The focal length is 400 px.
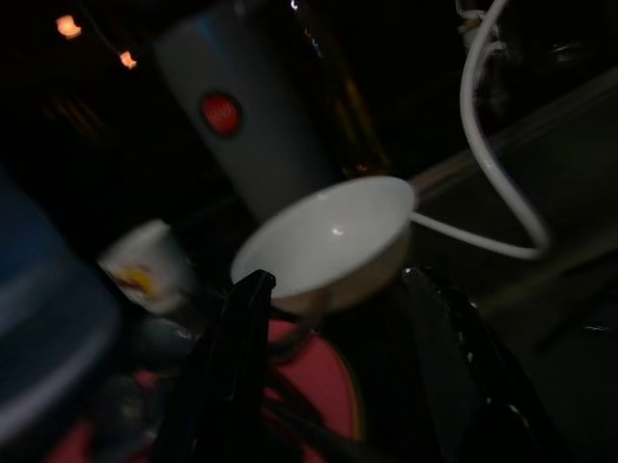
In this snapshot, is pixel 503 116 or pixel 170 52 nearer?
pixel 170 52

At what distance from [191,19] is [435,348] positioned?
1.234ft

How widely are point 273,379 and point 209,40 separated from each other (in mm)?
304

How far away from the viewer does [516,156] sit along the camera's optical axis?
47.9 centimetres

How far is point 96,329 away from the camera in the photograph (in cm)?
44.2

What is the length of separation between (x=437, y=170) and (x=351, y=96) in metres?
0.138

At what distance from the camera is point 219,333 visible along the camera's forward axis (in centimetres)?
7.9

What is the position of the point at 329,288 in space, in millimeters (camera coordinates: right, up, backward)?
(11, -39, -265)

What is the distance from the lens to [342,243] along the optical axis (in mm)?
374

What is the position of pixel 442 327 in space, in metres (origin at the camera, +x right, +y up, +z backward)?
(0.028, -0.021, -0.085)

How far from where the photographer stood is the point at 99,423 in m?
0.264

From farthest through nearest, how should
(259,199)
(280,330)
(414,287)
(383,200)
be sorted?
(259,199)
(383,200)
(280,330)
(414,287)

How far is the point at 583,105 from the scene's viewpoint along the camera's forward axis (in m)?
0.478

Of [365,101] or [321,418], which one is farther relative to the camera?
[365,101]

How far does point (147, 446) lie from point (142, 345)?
0.289ft

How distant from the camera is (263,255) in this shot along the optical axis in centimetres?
35.5

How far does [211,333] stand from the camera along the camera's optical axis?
0.080 m

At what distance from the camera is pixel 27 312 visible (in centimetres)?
38.4

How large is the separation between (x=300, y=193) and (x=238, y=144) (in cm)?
8.5

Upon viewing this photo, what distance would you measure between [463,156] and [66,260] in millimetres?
480

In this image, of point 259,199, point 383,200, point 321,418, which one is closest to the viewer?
point 321,418

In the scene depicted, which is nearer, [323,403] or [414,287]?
[414,287]

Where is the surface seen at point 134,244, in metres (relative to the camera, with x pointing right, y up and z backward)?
(-0.205, -0.017, -0.455)
